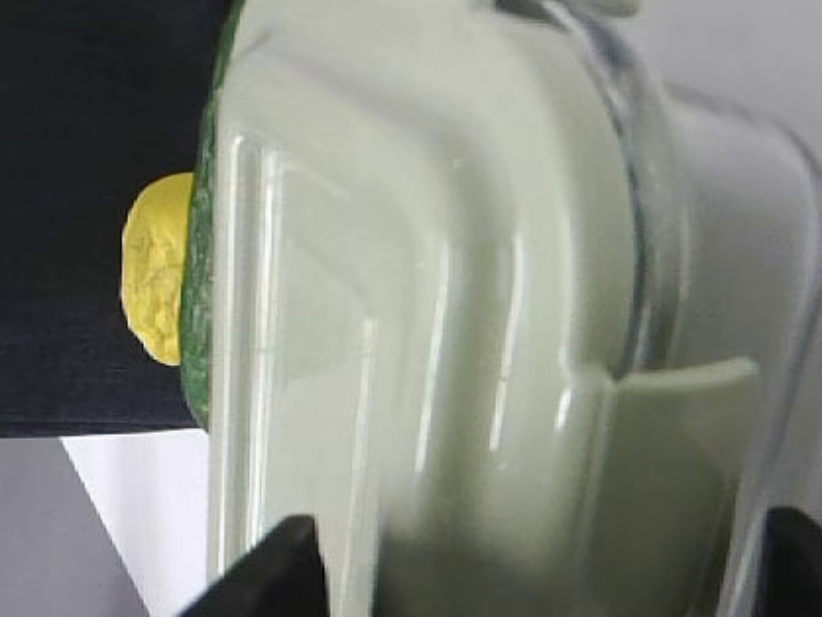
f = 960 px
Please find the distance between the lid clip near x=667, y=500 and the gripper's fingertips. approx. 3.0cm
How far are you from the box near x=502, y=413? Measure from the fingertips. approx. 3.4cm
